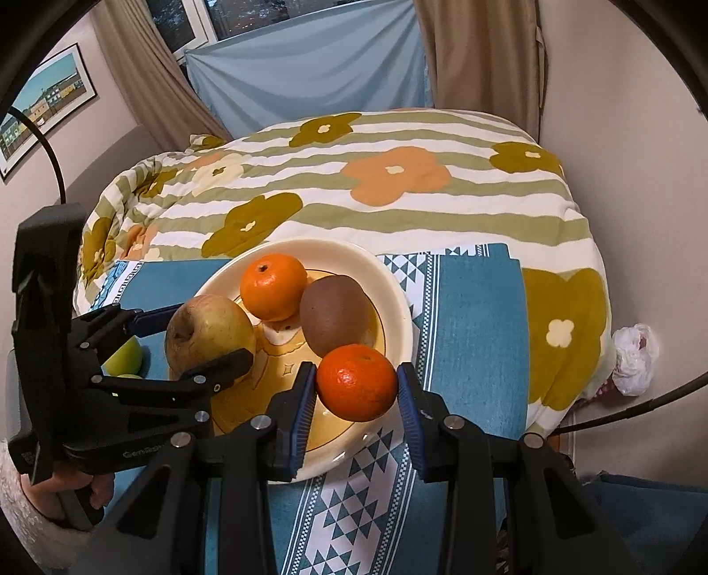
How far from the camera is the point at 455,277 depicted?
215mm

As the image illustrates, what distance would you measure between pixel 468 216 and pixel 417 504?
523mm

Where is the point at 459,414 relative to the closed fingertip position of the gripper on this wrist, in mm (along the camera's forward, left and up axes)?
(28, -67, -36)

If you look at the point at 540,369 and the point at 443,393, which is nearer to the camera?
the point at 443,393

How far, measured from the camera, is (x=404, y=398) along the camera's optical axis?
9.6 centimetres

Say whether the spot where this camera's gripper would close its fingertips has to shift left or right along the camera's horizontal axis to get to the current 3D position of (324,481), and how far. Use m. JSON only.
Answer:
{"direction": "left", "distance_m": 0.021}

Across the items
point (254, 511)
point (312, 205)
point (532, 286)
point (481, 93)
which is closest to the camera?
point (254, 511)

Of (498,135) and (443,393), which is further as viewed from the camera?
(498,135)

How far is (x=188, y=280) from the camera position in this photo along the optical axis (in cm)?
30.2

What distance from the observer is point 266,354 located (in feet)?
0.695

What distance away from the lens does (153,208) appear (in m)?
0.875

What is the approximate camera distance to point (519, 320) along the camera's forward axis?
0.178m

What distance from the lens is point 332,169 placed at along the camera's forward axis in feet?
2.320

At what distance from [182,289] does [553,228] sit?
650 mm

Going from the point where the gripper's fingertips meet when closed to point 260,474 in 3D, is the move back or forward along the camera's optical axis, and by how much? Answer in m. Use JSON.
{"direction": "back", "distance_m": 0.074}

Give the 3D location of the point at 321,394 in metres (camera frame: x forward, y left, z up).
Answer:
(0.111, 0.014, -0.039)

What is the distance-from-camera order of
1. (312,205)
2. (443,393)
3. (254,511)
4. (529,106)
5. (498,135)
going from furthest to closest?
(529,106) > (498,135) > (312,205) > (443,393) > (254,511)

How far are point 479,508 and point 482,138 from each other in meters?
0.945

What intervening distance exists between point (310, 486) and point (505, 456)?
14.3 cm

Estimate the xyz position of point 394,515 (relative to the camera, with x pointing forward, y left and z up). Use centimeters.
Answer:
(13.2, -2.6, -13.4)

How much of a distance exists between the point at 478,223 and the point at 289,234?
0.404 meters

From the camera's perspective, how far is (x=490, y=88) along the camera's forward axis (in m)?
0.821

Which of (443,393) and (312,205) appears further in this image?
(312,205)

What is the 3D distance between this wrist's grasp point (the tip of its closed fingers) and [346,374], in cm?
2.4

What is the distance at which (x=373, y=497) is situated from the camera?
0.465 ft

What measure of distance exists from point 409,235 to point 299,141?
0.689m

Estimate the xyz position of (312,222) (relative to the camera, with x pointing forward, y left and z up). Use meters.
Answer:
(0.597, 0.095, 0.184)
